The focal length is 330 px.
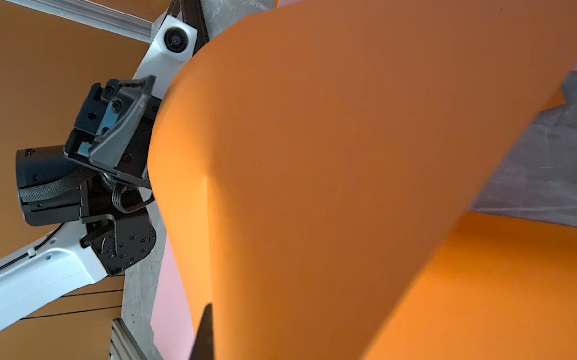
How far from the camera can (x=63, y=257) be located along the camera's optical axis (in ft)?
1.003

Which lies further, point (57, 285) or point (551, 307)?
point (57, 285)

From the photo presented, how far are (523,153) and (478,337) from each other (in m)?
0.109

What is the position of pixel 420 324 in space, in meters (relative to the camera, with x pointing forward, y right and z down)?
(0.268, 0.088, 0.092)

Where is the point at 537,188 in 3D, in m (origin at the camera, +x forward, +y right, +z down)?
(0.224, 0.139, 0.001)

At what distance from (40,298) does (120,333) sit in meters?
0.519

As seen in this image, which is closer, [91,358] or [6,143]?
[6,143]

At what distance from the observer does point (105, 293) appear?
0.790 meters

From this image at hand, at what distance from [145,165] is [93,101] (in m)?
0.070

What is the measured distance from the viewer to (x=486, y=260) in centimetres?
24.1

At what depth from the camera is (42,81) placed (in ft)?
2.163

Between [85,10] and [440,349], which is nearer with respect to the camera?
[440,349]

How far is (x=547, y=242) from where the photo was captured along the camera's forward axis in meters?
0.220

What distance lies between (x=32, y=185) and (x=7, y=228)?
0.559 metres

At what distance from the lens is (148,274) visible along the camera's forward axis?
0.660m

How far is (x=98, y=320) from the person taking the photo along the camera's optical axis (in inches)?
30.91

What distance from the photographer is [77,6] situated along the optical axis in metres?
0.675
